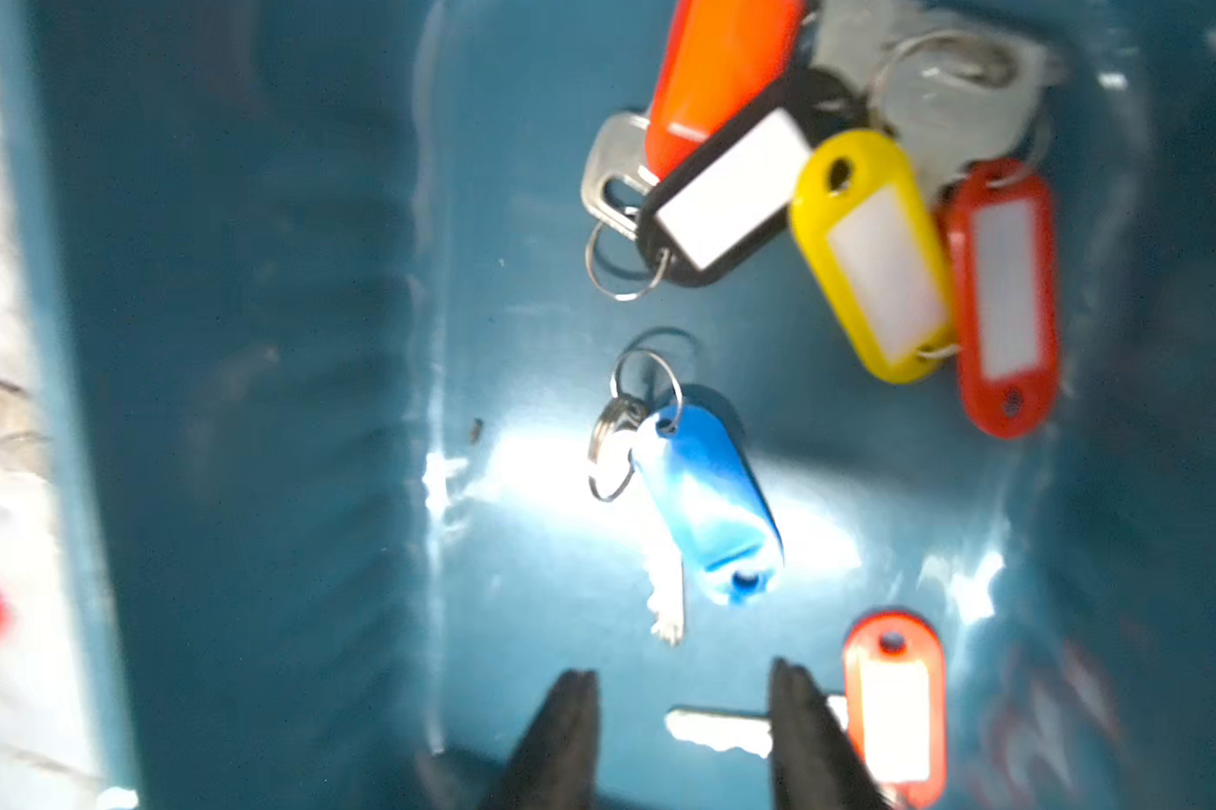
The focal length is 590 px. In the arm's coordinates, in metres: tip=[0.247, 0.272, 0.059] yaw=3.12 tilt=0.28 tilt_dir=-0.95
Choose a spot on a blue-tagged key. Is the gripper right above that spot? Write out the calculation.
Blue-tagged key: at (704, 504)
Spot straight below the gripper: (721, 558)
Gap right in the picture ~ -0.003 m
Gap up in the picture ~ 0.013 m
Picture right, in the arm's axes = (cos(yaw), sin(yaw)) = (cos(3.12), sin(3.12)) = (-1.000, 0.022)
Picture up, in the arm's axes = (-sin(yaw), cos(yaw)) = (-0.022, -1.000)
Move = gap right * picture right + gap up * picture up = -0.003 * (-1.000, 0.022) + 0.013 * (-0.022, -1.000) = (0.003, -0.013) m
Goal = tip + move = (0.247, 0.272) + (0.003, -0.013) = (0.250, 0.259) m
Length of the move = sqrt(0.003**2 + (-0.013)**2) = 0.013 m
Lined up (within 0.02 m)? 0.013 < 0.02, so yes
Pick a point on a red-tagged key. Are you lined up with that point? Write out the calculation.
Red-tagged key: at (895, 708)
Spot straight below the gripper: (721, 558)
Gap right in the picture ~ 0.041 m
Gap up in the picture ~ -0.032 m
Picture right, in the arm's axes = (cos(yaw), sin(yaw)) = (cos(3.12), sin(3.12)) = (-1.000, 0.022)
Picture up, in the arm's axes = (-sin(yaw), cos(yaw)) = (-0.022, -1.000)
Move = gap right * picture right + gap up * picture up = 0.041 * (-1.000, 0.022) + (-0.032) * (-0.022, -1.000) = (-0.040, 0.033) m
Goal = tip + move = (0.247, 0.272) + (-0.040, 0.033) = (0.207, 0.305) m
Length of the move = sqrt((-0.040)**2 + 0.033**2) = 0.052 m
Lined up (within 0.02 m)? 0.052 >= 0.02, so no
